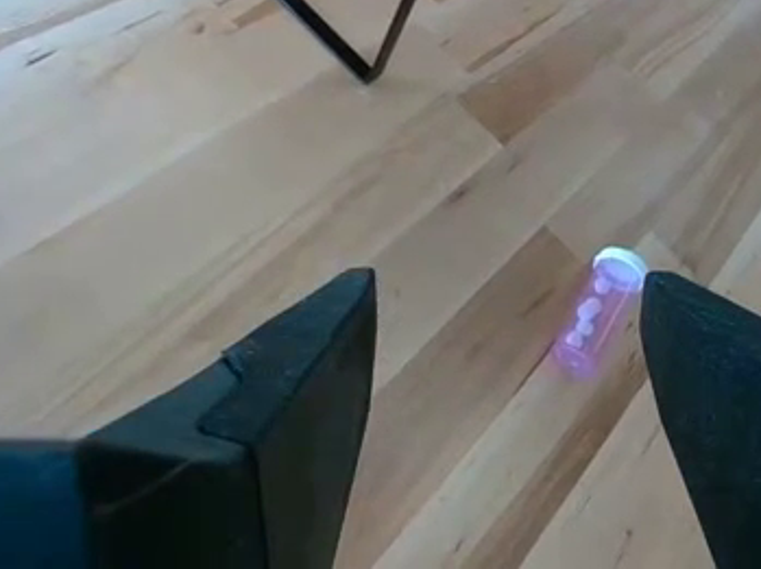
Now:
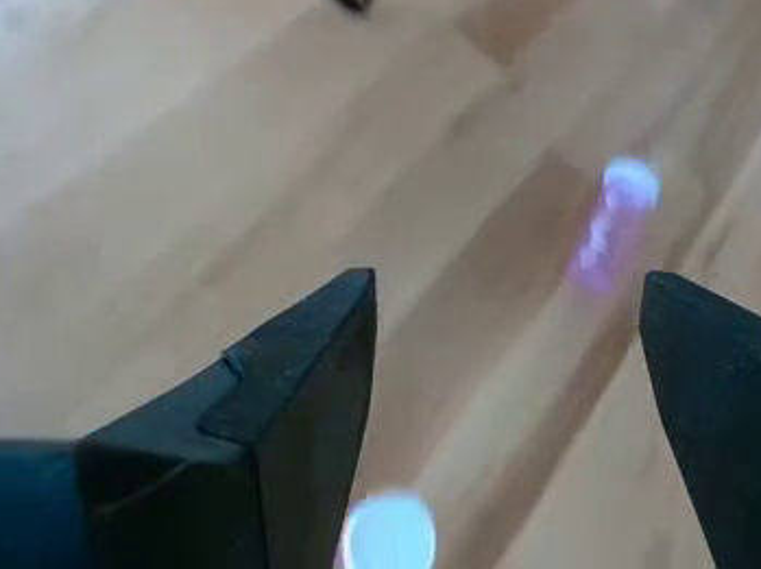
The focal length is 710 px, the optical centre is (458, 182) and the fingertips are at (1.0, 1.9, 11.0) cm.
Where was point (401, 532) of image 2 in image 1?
out of view
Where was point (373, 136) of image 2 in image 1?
[372, 202]
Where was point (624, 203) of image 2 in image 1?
[612, 286]
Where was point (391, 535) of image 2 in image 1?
out of view
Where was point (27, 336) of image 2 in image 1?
[15, 374]
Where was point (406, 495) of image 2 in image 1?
out of view
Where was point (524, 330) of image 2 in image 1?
[505, 407]
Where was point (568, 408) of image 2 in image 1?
[546, 486]
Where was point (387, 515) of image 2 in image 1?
out of view
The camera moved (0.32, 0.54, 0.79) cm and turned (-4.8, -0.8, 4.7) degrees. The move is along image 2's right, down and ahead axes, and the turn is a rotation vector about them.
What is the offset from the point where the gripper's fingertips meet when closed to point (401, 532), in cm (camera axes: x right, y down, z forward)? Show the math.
In image 1: out of view, so can't triangulate
Estimated depth ≈ 20.0 cm
Right of the camera = (x − centre x) × depth / focal length = (401 − 458) × 20.0 / 710 = -1.6 cm
Down from the camera = (y − centre y) × depth / focal length = (532 − 182) × 20.0 / 710 = 9.9 cm
Offset = (right, down, depth) − fingertips = (-1.6, 9.9, 20.0) − (1.0, 1.9, 11.0) = (-2.6, 8.0, 9.0) cm
Would the fingertips close on that exact spot? no
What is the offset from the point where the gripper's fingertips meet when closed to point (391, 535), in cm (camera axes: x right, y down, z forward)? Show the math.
In image 1: out of view, so can't triangulate
Estimated depth ≈ 19.9 cm
Right of the camera = (x − centre x) × depth / focal length = (391 − 458) × 19.9 / 710 = -1.9 cm
Down from the camera = (y − centre y) × depth / focal length = (535 − 182) × 19.9 / 710 = 9.9 cm
Offset = (right, down, depth) − fingertips = (-1.9, 9.9, 19.9) − (1.0, 1.9, 11.0) = (-2.9, 8.0, 8.9) cm
Would the fingertips close on that exact spot? no
